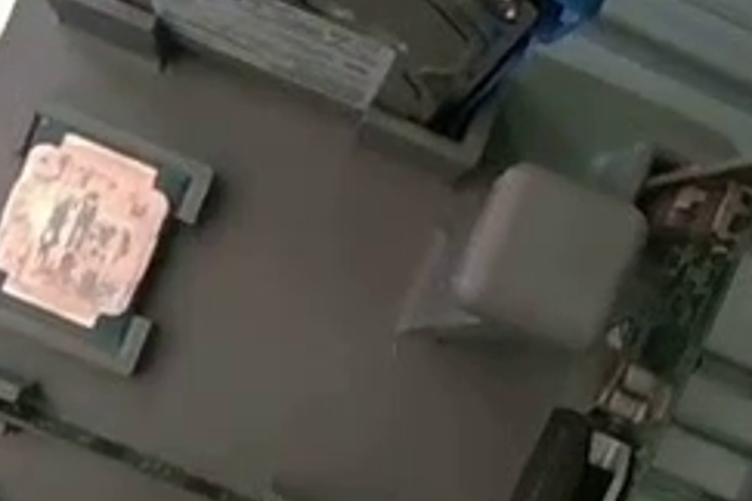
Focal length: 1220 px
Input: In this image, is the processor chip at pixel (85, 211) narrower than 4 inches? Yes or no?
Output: Yes.
